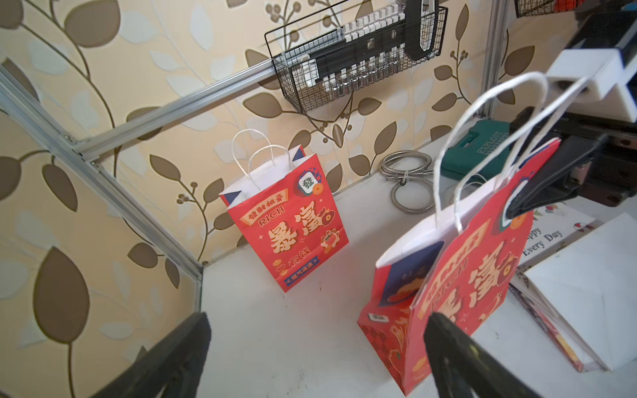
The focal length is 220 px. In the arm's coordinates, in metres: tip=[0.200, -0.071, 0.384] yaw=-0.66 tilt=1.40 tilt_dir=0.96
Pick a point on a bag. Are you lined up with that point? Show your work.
Bag: pixel (476, 275)
Going straight down, the gripper lands: below the image
Offset right in the image ≈ 0.131 m
Offset up in the image ≈ 0.097 m
Image right, in the arm's axes = (cos(yaw), sin(yaw)) = (cos(-0.66), sin(-0.66)) = (0.790, -0.613)
Image up, in the arm's axes = (-sin(yaw), cos(yaw)) = (0.613, 0.790)
Move = offset right × image right + offset up × image up = 0.131 × (0.790, -0.613) + 0.097 × (0.613, 0.790) = (0.163, -0.004) m
Target = tip + move = (0.200, -0.071) + (0.163, -0.004) = (0.363, -0.075) m
Length of the move = √(0.163² + (-0.004)²) = 0.163 m
Lined up (within 0.02 m)? 0.163 ≥ 0.02, so no
